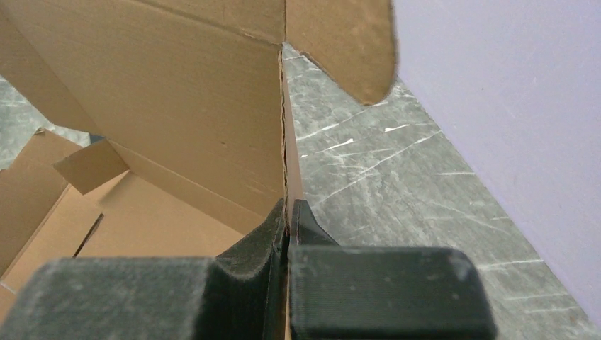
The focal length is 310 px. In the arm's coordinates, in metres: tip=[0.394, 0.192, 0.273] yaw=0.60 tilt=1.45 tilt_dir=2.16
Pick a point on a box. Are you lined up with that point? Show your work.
Box: pixel (153, 74)
Spot straight below the gripper: (282, 303)
Gap right in the image ~ -0.080 m
Gap up in the image ~ 0.068 m
Image right, in the arm's axes = (cos(yaw), sin(yaw)) = (cos(0.60), sin(0.60)) = (0.825, 0.565)
Image up, in the arm's axes = (-sin(yaw), cos(yaw)) = (-0.565, 0.825)
Move = gap right * image right + gap up * image up = -0.080 * (0.825, 0.565) + 0.068 * (-0.565, 0.825) = (-0.104, 0.011) m
New position = tip + move = (0.394, 0.192) + (-0.104, 0.011) = (0.290, 0.203) m
Length of the move = sqrt((-0.104)**2 + 0.011**2) = 0.105 m
Lined up (within 0.02 m)? 0.105 >= 0.02, so no
